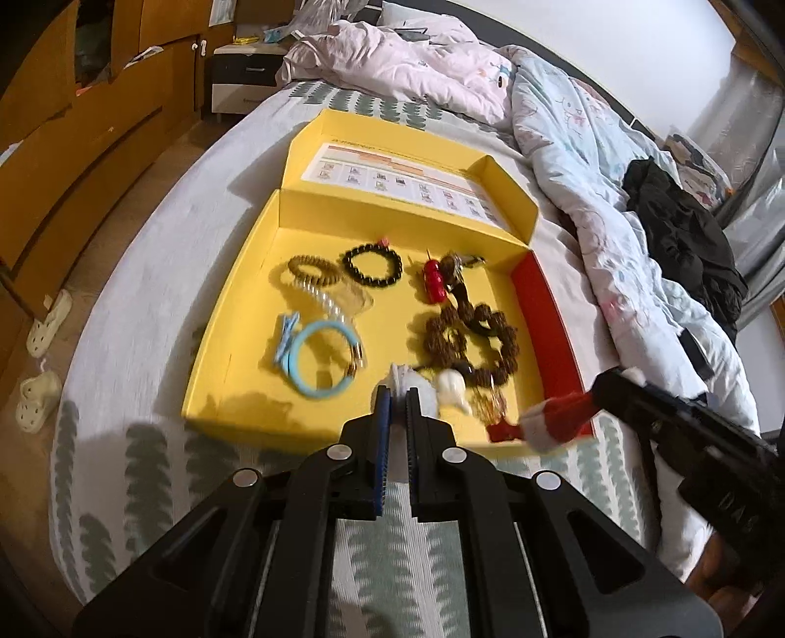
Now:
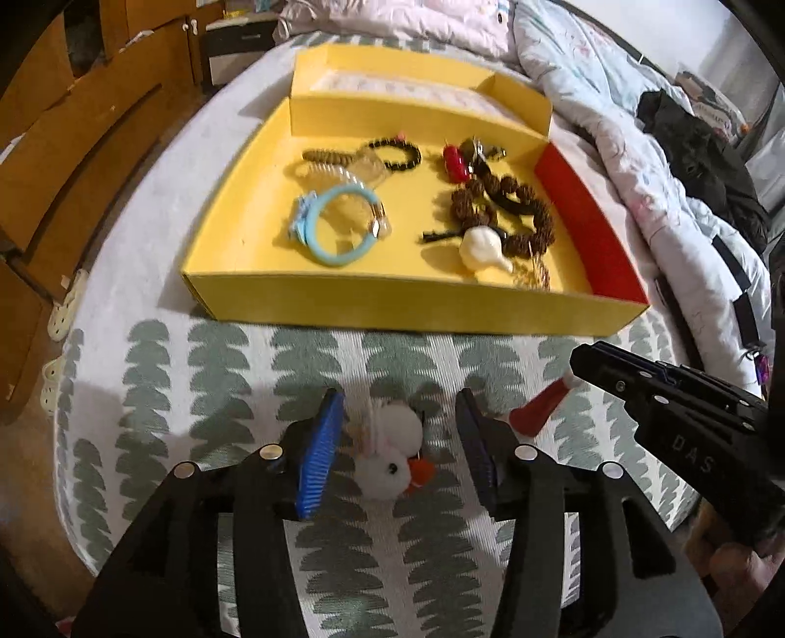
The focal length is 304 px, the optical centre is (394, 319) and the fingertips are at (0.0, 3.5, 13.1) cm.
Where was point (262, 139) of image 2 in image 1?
[251, 249]
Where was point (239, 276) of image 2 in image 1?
[234, 428]
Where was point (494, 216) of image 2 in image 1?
[464, 344]
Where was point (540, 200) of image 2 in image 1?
[509, 327]
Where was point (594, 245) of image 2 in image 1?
[554, 370]
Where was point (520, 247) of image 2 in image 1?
[483, 381]
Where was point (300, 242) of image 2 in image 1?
[284, 373]
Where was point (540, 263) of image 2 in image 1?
[499, 397]
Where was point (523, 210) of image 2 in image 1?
[492, 333]
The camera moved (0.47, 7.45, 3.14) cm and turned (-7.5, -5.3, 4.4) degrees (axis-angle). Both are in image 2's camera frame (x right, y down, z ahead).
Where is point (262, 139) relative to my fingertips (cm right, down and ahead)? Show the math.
Same point in image 1: (251, 249)
Lens distortion: too large to triangulate
Estimated depth ≈ 21.9 cm
Right of the camera ≈ -11.8 cm
Down from the camera ≈ -16.1 cm
From the fingertips = (right, down, depth) − fingertips = (-11.8, -16.1, 21.9) − (0.0, 3.5, 13.1) = (-11.8, -19.6, 8.8) cm
Is that point where the fingertips would close? no
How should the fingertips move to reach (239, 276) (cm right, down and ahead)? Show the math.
Same point in image 1: (234, 428)
Lens distortion: too large to triangulate
Estimated depth ≈ 14.6 cm
Right of the camera ≈ -8.2 cm
Down from the camera ≈ -2.3 cm
From the fingertips = (right, down, depth) − fingertips = (-8.2, -2.3, 14.6) − (0.0, 3.5, 13.1) = (-8.2, -5.8, 1.5) cm
Is that point where the fingertips would close? no
